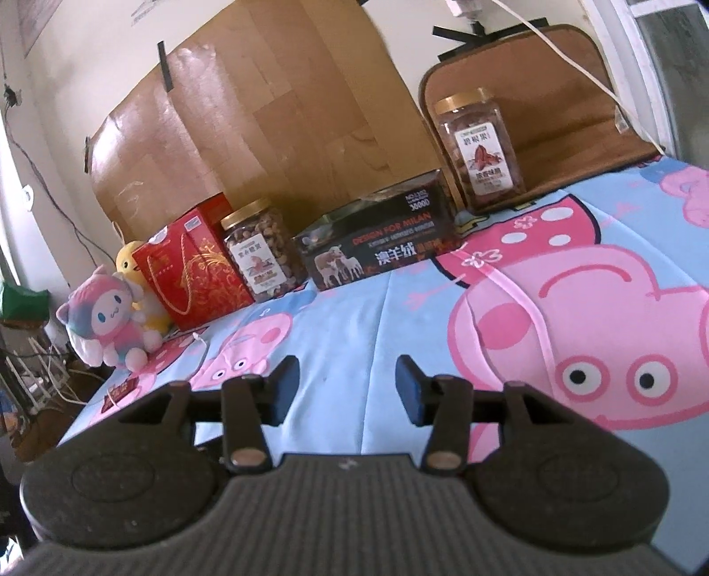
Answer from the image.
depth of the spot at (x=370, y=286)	15.1 in
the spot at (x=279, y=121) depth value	20.9 in
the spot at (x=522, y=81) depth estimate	16.2 in
